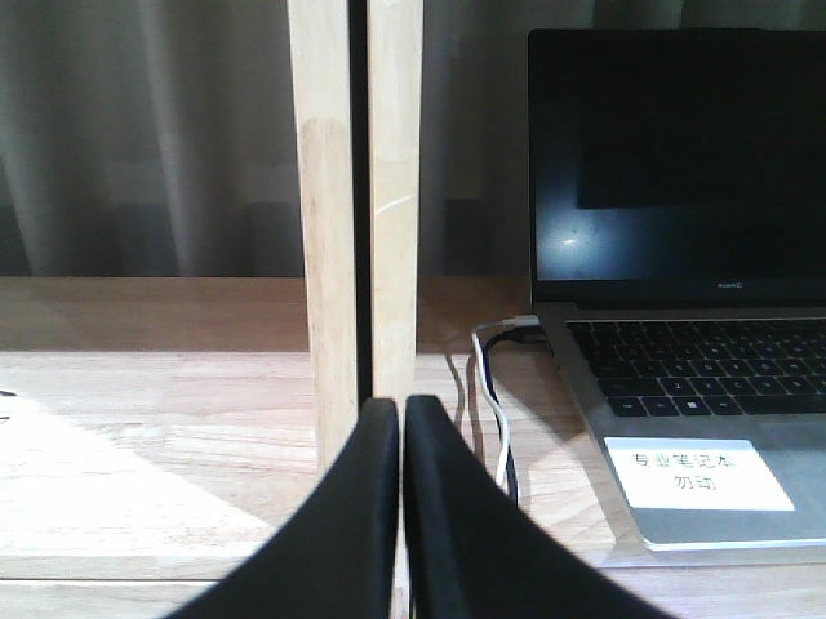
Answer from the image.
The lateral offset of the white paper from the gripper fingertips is 13.5 centimetres right.
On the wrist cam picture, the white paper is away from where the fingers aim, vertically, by 13.2 centimetres down.
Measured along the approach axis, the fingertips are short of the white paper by 15.5 centimetres.
